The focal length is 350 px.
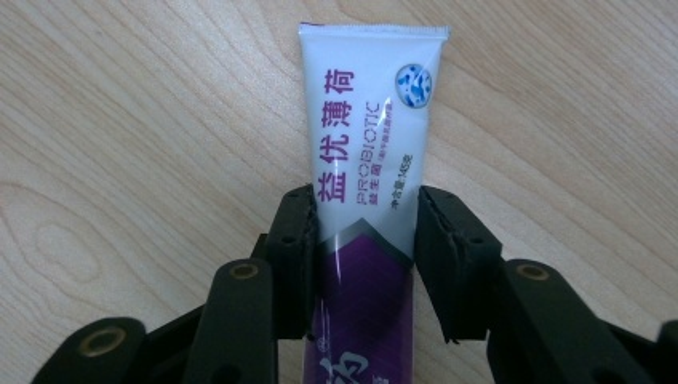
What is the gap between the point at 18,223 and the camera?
0.110m

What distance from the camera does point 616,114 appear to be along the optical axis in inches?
4.62

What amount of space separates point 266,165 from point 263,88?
2.5 cm

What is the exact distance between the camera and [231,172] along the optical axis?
0.370 feet

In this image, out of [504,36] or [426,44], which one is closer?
[426,44]

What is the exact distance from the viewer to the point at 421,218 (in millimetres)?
87

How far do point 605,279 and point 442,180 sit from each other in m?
0.064

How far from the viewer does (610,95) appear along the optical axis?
118 mm

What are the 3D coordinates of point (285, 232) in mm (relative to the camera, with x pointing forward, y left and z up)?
(74, 11, -9)

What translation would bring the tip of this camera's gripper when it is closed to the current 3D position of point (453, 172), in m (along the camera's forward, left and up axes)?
(0.003, -0.029, 0.013)

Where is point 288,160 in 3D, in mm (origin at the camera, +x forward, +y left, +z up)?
(114, 16, 10)

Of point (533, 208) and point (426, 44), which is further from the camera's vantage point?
point (533, 208)

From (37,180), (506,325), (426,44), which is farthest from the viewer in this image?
(37,180)

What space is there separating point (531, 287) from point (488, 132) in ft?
0.221

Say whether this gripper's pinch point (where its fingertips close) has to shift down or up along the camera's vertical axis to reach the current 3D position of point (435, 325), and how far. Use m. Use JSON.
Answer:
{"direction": "down", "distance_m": 0.037}

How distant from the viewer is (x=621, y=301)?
115mm

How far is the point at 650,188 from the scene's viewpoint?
0.117m

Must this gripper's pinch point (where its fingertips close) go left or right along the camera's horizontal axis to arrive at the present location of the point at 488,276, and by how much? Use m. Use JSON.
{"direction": "right", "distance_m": 0.021}

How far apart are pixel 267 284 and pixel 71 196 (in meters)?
0.088

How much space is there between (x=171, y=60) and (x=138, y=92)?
0.015 metres

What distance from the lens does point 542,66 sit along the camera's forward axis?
0.386ft

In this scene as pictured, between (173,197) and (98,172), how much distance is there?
0.084ft

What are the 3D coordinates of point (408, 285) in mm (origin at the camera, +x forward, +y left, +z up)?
(86, -17, -23)

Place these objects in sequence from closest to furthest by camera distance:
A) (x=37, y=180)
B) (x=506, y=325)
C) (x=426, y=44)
(x=506, y=325) < (x=426, y=44) < (x=37, y=180)

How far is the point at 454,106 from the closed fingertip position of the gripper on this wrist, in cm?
4.6

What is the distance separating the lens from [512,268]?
6.7cm
